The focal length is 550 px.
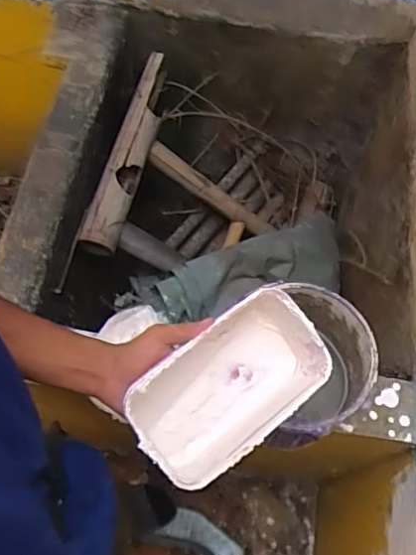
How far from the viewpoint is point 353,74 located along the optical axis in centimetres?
125.5

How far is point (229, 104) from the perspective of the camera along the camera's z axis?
1.363 m

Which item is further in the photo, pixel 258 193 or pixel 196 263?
pixel 258 193

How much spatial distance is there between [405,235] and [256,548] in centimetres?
92.4

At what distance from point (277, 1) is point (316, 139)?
0.425 meters

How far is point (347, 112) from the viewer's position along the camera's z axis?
1.358m

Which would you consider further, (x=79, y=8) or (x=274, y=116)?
(x=274, y=116)

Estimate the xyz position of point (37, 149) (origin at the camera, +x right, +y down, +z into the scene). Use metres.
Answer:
(-0.326, -0.244, 1.048)

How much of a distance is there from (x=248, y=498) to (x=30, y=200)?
986mm

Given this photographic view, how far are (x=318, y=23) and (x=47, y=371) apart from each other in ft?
3.147

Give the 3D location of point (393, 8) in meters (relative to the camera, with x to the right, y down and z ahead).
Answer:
(0.371, -0.538, 1.082)

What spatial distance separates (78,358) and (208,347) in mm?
131

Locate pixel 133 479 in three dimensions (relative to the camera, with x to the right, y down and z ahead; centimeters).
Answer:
(-19.1, 51.6, 143.5)

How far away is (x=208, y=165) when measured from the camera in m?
1.680

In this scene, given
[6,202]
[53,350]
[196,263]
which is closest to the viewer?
[53,350]

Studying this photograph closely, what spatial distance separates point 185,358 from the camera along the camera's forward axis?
1.857 ft

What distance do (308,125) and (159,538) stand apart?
3.719 ft

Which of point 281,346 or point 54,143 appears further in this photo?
point 54,143

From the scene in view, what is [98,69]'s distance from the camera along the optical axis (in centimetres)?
112.3

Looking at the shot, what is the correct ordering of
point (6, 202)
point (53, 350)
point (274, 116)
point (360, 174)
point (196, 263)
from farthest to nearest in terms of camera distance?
point (6, 202)
point (360, 174)
point (274, 116)
point (196, 263)
point (53, 350)

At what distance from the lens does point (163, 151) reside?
48.79 inches

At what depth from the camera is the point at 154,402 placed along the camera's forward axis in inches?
21.59

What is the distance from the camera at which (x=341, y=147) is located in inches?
59.46
